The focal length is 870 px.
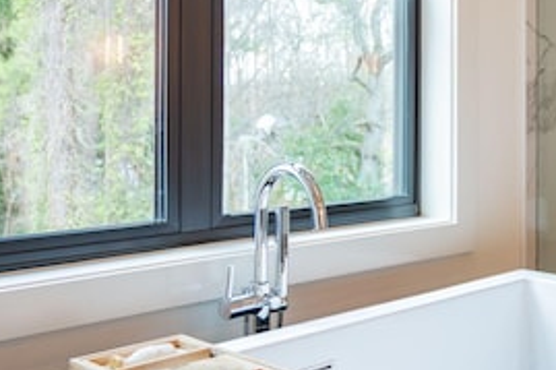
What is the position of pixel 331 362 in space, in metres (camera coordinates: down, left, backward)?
(0.38, -0.12, -1.94)

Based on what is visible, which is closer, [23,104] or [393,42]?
[23,104]

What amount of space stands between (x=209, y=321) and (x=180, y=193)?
0.32 metres

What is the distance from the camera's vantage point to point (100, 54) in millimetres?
2123

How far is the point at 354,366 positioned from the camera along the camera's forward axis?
1.98 metres

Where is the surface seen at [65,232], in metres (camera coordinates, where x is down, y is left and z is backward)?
(0.10, 0.47, -2.10)

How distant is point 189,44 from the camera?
2.24 metres

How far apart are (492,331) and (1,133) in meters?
1.30

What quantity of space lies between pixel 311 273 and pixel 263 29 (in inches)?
26.6

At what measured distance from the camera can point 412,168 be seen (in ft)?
9.37

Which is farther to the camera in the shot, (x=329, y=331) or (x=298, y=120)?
(x=298, y=120)

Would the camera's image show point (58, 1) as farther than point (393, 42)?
No

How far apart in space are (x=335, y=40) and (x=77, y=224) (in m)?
0.93

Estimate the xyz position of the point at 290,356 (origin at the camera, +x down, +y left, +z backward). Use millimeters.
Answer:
(348, -31, -1853)

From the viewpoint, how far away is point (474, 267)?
2.89 m

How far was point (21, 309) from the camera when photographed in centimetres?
188

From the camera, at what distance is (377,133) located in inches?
109

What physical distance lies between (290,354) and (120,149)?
67 centimetres

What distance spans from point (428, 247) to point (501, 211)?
398 millimetres

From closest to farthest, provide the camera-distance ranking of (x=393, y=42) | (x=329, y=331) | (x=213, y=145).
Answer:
(x=329, y=331) → (x=213, y=145) → (x=393, y=42)

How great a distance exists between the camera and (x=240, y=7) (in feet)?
7.78

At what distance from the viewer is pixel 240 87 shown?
2380 millimetres

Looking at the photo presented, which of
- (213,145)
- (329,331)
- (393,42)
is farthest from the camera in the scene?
(393,42)
